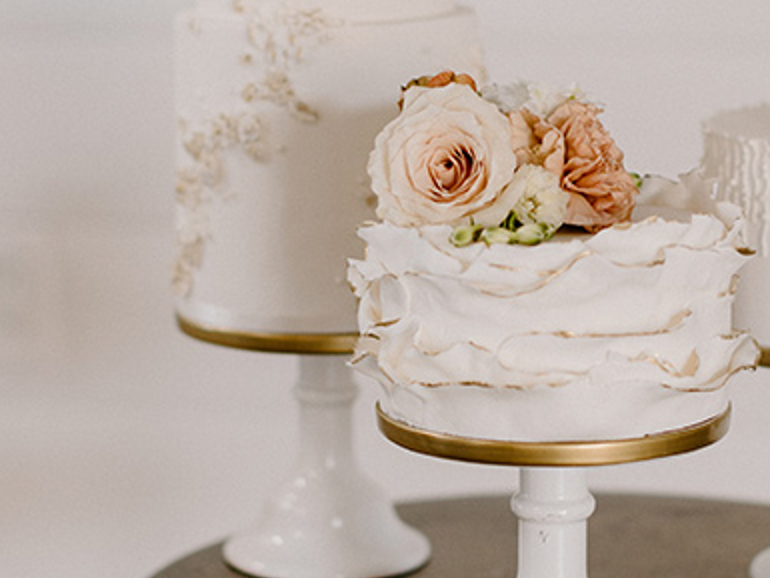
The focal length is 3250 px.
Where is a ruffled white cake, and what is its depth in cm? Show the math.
Position in the image: (555, 331)
Edges: (363, 335), (735, 323)
Size in the image = √((735 - 363)² + (335 - 323)²) = 372 px
Actual size ≈ 16.8 cm
Depth = focal length · actual size / size in the image = 3250 · 16.8 / 372 = 146.8 cm
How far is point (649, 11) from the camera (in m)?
2.13
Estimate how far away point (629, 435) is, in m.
1.48
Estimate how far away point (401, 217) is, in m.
1.48
